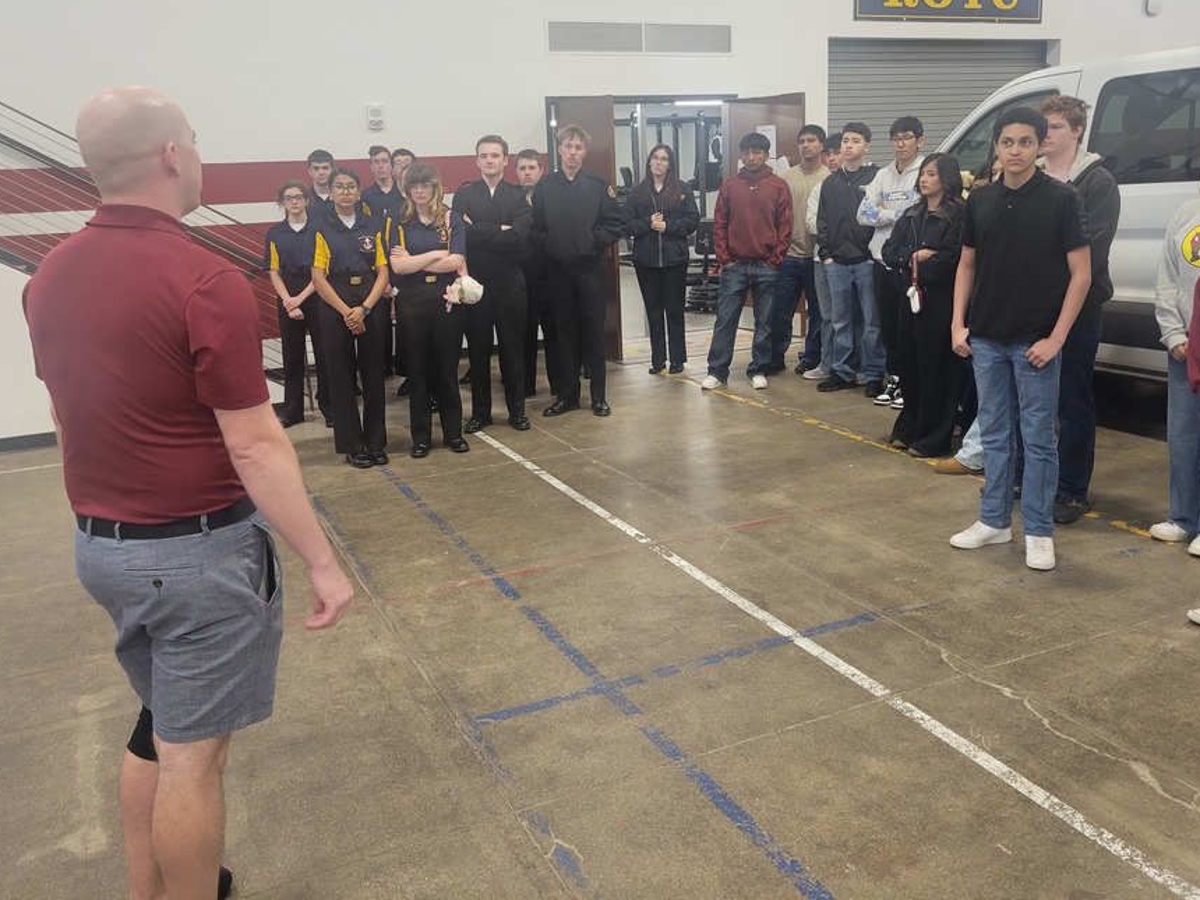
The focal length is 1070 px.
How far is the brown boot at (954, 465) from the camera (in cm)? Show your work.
Opposite edges: (932, 465), (981, 467)
True span parallel to the image plane ≈ 24.3 cm
Span in the image = √((981 - 932)² + (467 - 465)²) = 49 px
Depth = focal length × true span / span in the image = 1070 × 24.3 / 49 = 530.6 cm
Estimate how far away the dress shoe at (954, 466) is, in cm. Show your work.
Opposite edges: (933, 465), (981, 467)
True span parallel to the image plane ≈ 23.8 cm
Span in the image = √((981 - 933)² + (467 - 465)²) = 48 px
Depth = focal length × true span / span in the image = 1070 × 23.8 / 48 = 530.5 cm
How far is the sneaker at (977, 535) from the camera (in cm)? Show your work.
Opposite edges: (949, 541), (1011, 528)
True span parallel to the image plane ≈ 26.4 cm
Span in the image = √((1011 - 949)² + (541 - 528)²) = 63 px
Depth = focal length × true span / span in the image = 1070 × 26.4 / 63 = 448.4 cm
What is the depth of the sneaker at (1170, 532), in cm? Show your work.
Opposite edges: (1150, 536), (1190, 533)
True span parallel to the image plane ≈ 16.2 cm
Span in the image = √((1190 - 1150)² + (536 - 533)²) = 40 px
Depth = focal length × true span / span in the image = 1070 × 16.2 / 40 = 433.4 cm
